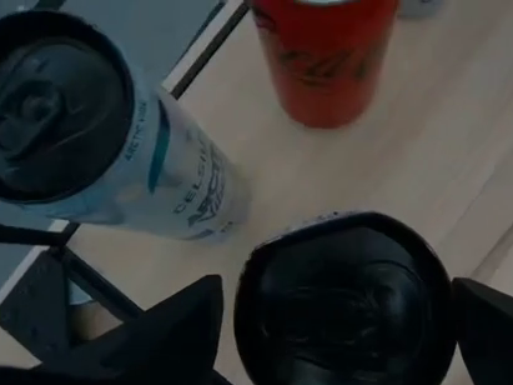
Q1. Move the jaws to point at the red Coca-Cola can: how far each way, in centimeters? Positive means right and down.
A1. -0.6, -7.2

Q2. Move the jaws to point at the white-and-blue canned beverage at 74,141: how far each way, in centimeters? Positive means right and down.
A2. -7.4, -4.0

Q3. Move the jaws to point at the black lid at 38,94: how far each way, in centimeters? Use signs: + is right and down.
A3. -8.5, -5.2

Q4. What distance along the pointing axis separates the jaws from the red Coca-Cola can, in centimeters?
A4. 7.2

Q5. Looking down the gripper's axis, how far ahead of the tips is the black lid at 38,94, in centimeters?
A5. 1.8

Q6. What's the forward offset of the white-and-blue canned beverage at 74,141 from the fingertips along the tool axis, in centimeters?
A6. 1.3

